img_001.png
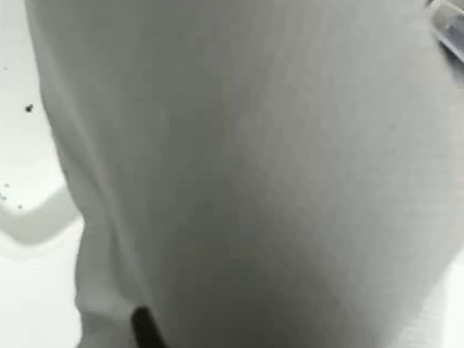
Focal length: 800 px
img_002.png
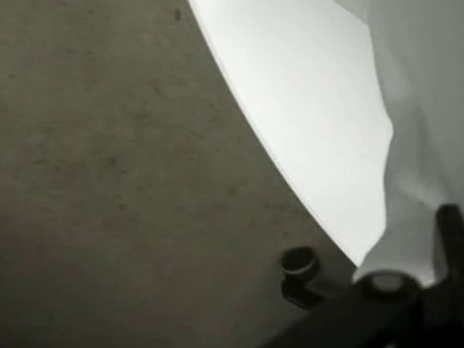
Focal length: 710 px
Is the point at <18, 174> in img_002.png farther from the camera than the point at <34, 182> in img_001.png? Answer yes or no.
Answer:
yes
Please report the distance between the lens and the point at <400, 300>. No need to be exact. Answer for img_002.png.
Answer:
about 5 inches
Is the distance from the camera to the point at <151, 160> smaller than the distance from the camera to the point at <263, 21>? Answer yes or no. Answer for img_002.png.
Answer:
no
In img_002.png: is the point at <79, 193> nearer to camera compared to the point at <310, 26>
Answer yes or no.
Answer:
no
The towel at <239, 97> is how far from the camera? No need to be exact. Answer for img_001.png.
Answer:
about 5 inches
